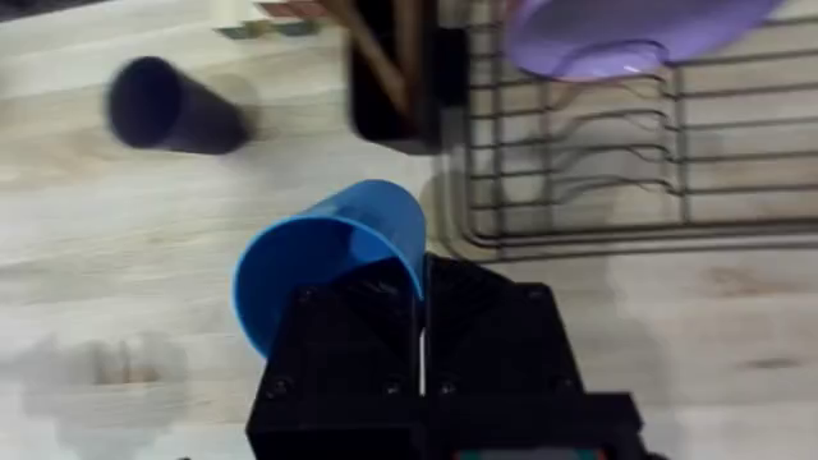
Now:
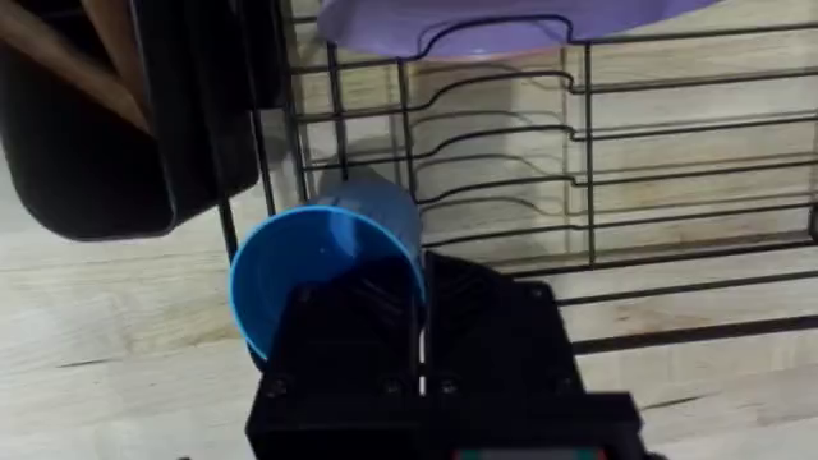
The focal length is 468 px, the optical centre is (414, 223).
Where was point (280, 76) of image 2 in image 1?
[465, 87]
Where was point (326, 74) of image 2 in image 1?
[491, 92]
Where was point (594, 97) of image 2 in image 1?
[687, 104]
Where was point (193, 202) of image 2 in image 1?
[430, 130]
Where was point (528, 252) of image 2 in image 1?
[635, 218]
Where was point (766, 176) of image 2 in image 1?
out of view
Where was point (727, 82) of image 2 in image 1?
[800, 91]
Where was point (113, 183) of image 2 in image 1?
[381, 129]
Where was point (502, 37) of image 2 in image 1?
[614, 60]
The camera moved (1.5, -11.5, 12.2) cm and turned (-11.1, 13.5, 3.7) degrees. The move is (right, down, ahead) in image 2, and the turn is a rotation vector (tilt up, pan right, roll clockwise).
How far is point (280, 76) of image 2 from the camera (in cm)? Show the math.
Same point in image 1: (465, 87)
Lens distortion: small
With the camera's turn undone = (465, 87) rotated by (11.1, -13.5, -3.7) degrees = (341, -19)
Disparity in y = -19 - 76 = -95 px
Pixels from centre = -19 - 223 = -242 px
Depth = (focal length * move down - pixels from centre * move ahead) / disparity = (468 * (-11.5) - (-242) * 12.2) / (-95) = (-5382 - (-2952.4)) / (-95) = -2429.6 / (-95) = 25.6 cm
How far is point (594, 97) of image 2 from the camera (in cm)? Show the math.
Same point in image 1: (687, 104)
Lens distortion: small
With the camera's turn undone = (687, 104) rotated by (11.1, -13.5, -3.7) degrees = (558, 5)
Disparity in y = 5 - 97 = -92 px
Pixels from centre = 5 - 223 = -218 px
Depth = (focal length * move down - pixels from centre * move ahead) / disparity = (468 * (-11.5) - (-218) * 12.2) / (-92) = (-5382 - (-2659.6)) / (-92) = -2722.4 / (-92) = 29.6 cm
